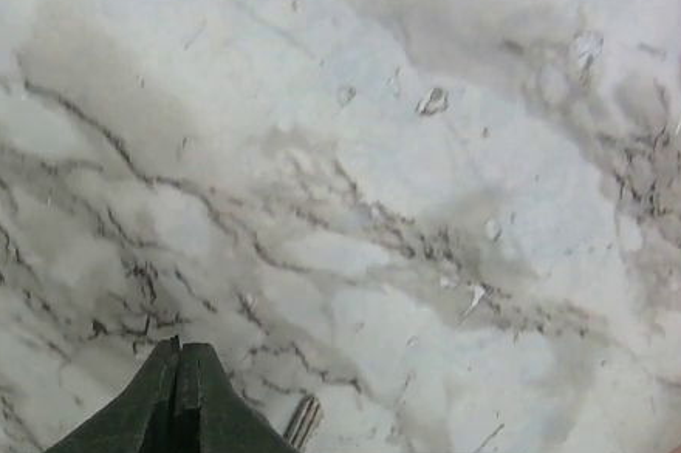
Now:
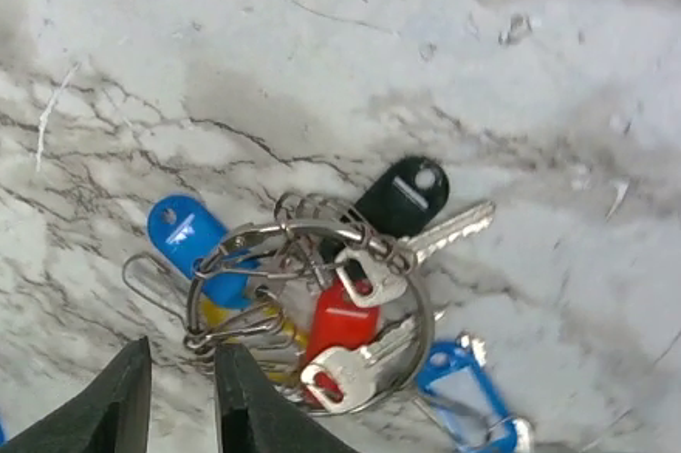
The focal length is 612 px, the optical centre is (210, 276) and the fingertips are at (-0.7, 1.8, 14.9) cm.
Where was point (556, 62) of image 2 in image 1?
[459, 150]
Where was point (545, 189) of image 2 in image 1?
[416, 280]
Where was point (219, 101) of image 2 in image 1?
[74, 70]
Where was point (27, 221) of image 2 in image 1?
out of view
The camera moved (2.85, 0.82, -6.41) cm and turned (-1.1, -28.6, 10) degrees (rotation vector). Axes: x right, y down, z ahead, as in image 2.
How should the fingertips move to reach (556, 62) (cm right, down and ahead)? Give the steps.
Match in image 1: (459, 150)
Lens distortion: small
Corrected for the turn = (459, 150) rotated by (1.1, 28.6, -10) degrees = (913, -17)
Parallax in x = 913 - 556 = 357 px
Pixels from centre = 913 - 210 = 703 px
Depth = (focal length * move right - pixels from centre * move ahead) / parallax = (612 * 2.85 - 703 * (-6.41)) / 357 = (1744.2 - (-4506.23)) / 357 = 6250.43 / 357 = 17.5 cm
Right of the camera = (x - centre x) * depth / focal length = (556 - 210) * 17.5 / 612 = 9.9 cm
Down from the camera = (y - centre y) * depth / focal length = (62 - 276) * 17.5 / 612 = -6.1 cm
Offset = (right, down, depth) - fingertips = (9.9, -6.1, 17.5) - (-0.7, 1.8, 14.9) = (10.6, -7.9, 2.6) cm
Between the fingers? no
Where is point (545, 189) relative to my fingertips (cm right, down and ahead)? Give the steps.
Match in image 1: (416, 280)
Lens distortion: small
Corrected for the turn = (416, 280) rotated by (1.1, 28.6, -10) degrees = (864, 183)
Parallax in x = 864 - 545 = 319 px
Pixels from centre = 864 - 210 = 654 px
Depth = (focal length * move right - pixels from centre * move ahead) / parallax = (612 * 2.85 - 654 * (-6.41)) / 319 = (1744.2 - (-4192.14)) / 319 = 5936.34 / 319 = 18.6 cm
Right of the camera = (x - centre x) * depth / focal length = (545 - 210) * 18.6 / 612 = 10.2 cm
Down from the camera = (y - centre y) * depth / focal length = (189 - 276) * 18.6 / 612 = -2.6 cm
Offset = (right, down, depth) - fingertips = (10.2, -2.6, 18.6) - (-0.7, 1.8, 14.9) = (10.9, -4.4, 3.7) cm
Between the fingers? no
